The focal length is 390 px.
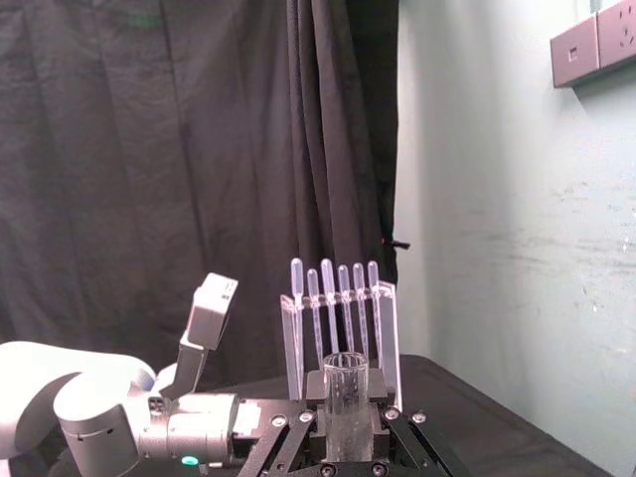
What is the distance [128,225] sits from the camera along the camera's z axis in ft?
3.651

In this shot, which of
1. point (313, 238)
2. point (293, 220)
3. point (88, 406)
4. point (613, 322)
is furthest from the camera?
point (293, 220)

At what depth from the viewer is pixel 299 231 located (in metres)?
1.046

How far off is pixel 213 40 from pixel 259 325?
0.851m

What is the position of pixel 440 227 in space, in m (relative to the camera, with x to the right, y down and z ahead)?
(0.352, -0.053, 1.161)

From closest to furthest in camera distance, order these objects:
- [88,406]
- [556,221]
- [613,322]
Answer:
[88,406]
[613,322]
[556,221]

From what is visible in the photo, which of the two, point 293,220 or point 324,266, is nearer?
point 324,266

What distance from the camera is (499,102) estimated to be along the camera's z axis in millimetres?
875

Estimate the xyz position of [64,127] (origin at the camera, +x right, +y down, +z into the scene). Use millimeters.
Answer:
(-703, -320, 1057)

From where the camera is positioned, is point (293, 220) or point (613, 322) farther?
point (293, 220)

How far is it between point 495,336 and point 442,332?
9.77 inches

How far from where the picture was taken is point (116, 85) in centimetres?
107.4

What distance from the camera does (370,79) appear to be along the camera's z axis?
1.069m

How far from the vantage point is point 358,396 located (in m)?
0.145

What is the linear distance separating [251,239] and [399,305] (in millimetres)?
635

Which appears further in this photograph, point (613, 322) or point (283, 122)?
point (283, 122)

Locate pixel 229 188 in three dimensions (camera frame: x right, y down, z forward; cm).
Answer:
(-27.5, -16.7, 115.8)

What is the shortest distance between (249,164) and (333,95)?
1.219 ft

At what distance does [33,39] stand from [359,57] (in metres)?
0.862

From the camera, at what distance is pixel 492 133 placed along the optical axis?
2.985 feet

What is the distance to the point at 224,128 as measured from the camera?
1.140 metres

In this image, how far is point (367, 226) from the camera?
941 mm

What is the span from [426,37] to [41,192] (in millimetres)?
1162
